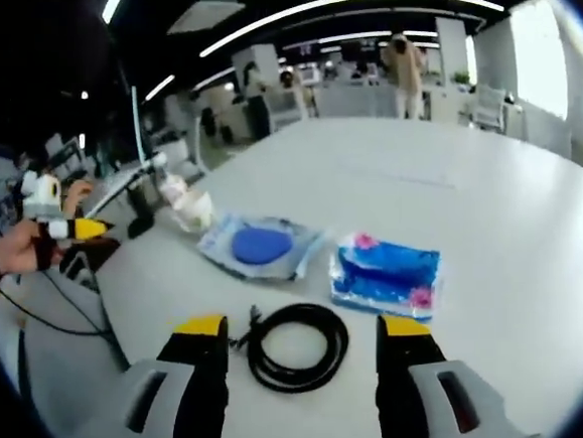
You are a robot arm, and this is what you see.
depth to pixel [334, 287] - 239 millimetres
viewer distance to pixel [170, 246] - 404 millimetres
foreground pick, pixel [182, 282] vs pixel [382, 187] - Pixel [182, 282]
